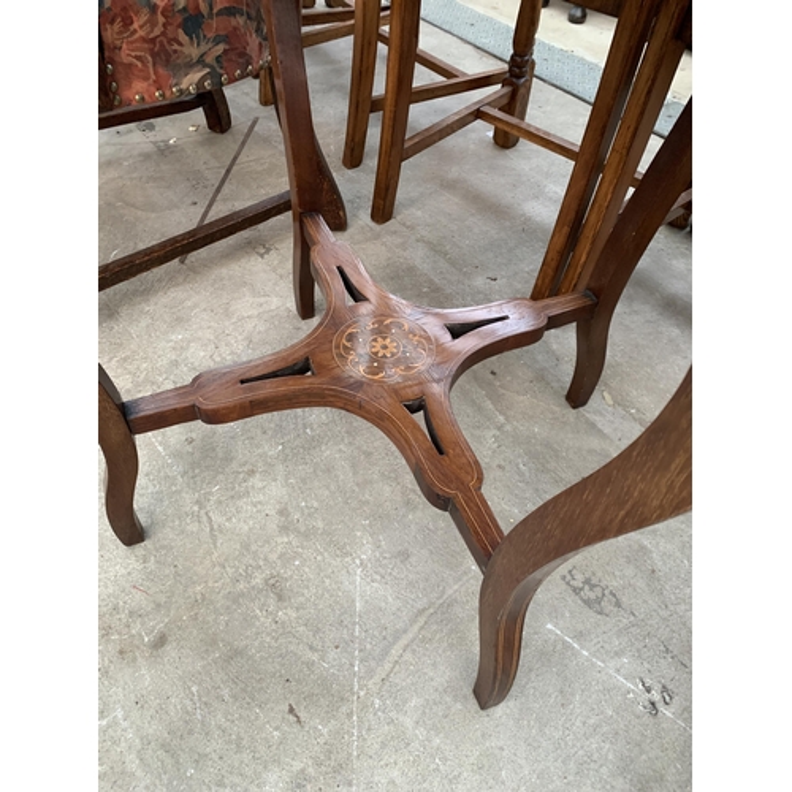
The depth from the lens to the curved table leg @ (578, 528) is 60 cm.
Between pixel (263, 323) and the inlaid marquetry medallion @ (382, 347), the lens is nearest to the inlaid marquetry medallion @ (382, 347).
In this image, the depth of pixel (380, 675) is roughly 83 cm.
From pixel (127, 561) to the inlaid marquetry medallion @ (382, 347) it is 32 cm.
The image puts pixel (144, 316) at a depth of 112 cm.
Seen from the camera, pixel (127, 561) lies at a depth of 89 cm.
